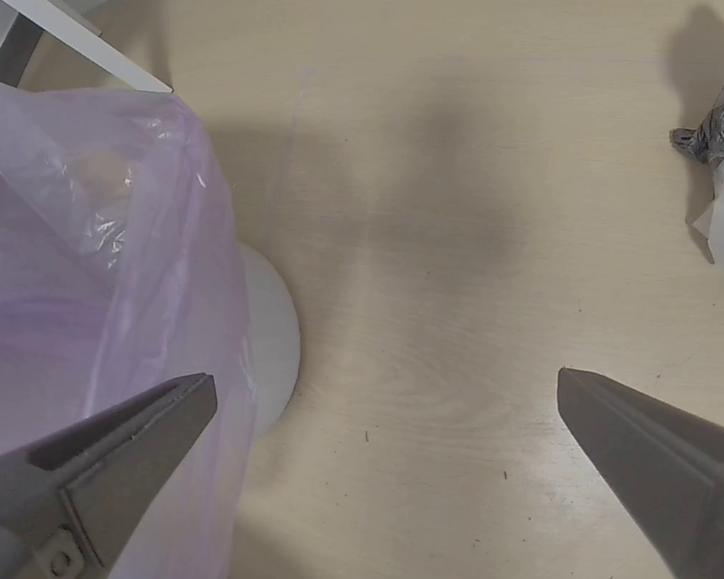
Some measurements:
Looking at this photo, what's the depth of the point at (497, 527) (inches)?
9.5 in
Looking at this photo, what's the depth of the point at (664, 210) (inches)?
8.3 in
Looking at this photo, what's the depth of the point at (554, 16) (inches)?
9.4 in
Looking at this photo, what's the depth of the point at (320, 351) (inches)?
11.9 in
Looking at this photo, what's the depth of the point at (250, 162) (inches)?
13.5 in
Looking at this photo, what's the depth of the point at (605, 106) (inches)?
8.9 in
